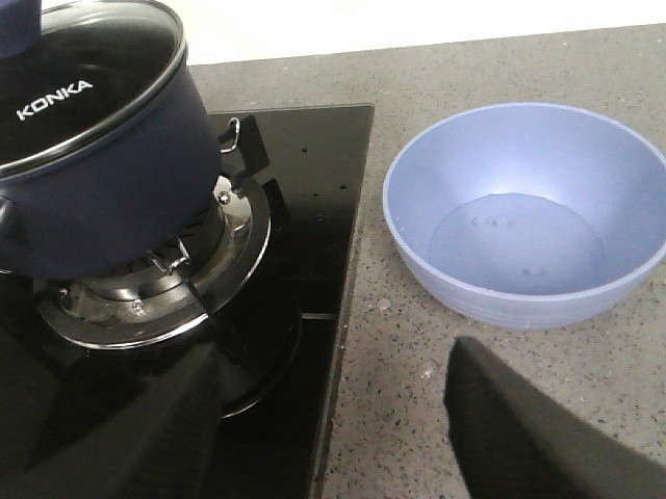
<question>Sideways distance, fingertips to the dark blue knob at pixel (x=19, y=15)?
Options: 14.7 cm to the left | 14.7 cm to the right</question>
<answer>14.7 cm to the left</answer>
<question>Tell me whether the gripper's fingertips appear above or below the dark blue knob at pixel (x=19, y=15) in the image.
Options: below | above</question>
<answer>below</answer>
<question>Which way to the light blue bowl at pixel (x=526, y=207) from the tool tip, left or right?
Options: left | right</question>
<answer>right</answer>
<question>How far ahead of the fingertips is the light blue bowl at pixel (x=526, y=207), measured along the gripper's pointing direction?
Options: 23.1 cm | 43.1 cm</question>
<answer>23.1 cm</answer>
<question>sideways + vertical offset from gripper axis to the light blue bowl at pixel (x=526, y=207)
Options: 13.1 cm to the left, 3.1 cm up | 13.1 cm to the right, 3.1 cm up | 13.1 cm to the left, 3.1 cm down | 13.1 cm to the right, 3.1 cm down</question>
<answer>13.1 cm to the right, 3.1 cm down</answer>
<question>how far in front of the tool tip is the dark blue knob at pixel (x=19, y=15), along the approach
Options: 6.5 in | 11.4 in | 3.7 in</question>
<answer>6.5 in</answer>
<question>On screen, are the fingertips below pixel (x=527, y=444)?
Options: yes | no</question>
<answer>no</answer>
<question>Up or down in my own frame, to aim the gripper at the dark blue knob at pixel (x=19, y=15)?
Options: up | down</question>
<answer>up</answer>
